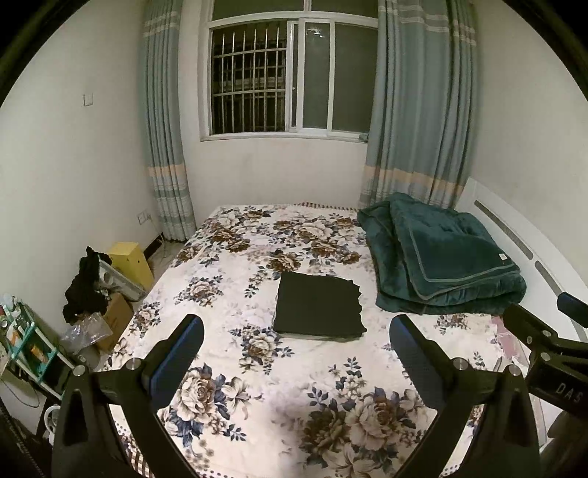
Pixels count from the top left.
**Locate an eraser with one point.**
eraser not visible

**Find the folded green blanket and give the pixel.**
[445, 261]

**Point to the floral bed sheet.**
[235, 265]

